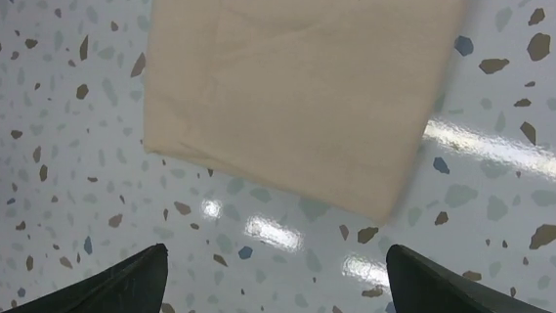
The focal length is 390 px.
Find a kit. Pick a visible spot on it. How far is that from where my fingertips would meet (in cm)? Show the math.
Where the fingertips would meet: at (276, 253), depth: about 14.9 cm
Kit: at (301, 73), depth: about 30.5 cm
Forward = object depth - fingertip depth = 30.5 - 14.9 = 15.6 cm
Right of the fingertips: about 1.8 cm
Down from the fingertips: about -12.3 cm
Total distance = sqrt(forward^2 + right^2 + down^2) = sqrt(15.6^2 + 1.8^2 + (-12.3)^2) = 19.9 cm
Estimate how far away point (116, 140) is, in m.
0.409
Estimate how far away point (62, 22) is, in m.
0.414
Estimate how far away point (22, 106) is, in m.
0.448
